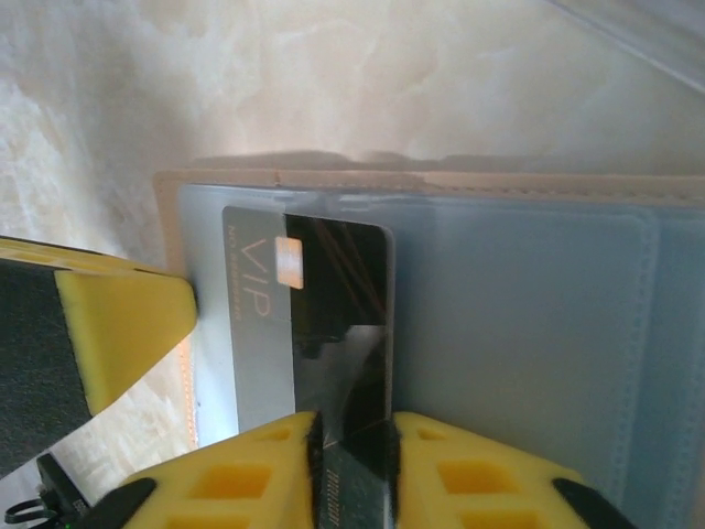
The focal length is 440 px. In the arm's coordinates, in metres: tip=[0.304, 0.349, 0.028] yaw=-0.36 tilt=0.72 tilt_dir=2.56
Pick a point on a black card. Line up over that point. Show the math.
Black card: at (310, 280)
Going straight down, the gripper lands at: (379, 414)
Error right in the image ≈ -0.023 m
Error up in the image ≈ 0.028 m
Image right, in the arm's axes = (cos(yaw), sin(yaw)) = (cos(-0.36), sin(-0.36)) = (0.936, -0.352)
Image up, in the arm's axes = (-sin(yaw), cos(yaw)) = (0.352, 0.936)
Move = error right · image right + error up · image up = -0.023 · (0.936, -0.352) + 0.028 · (0.352, 0.936) = (-0.012, 0.034) m
Target = tip + move = (0.304, 0.349) + (-0.012, 0.034) = (0.292, 0.383) m
Distance to move = √((-0.012)² + 0.034²) = 0.036 m
Lined up to begin with (within 0.02 m)? 0.036 ≥ 0.02, so no
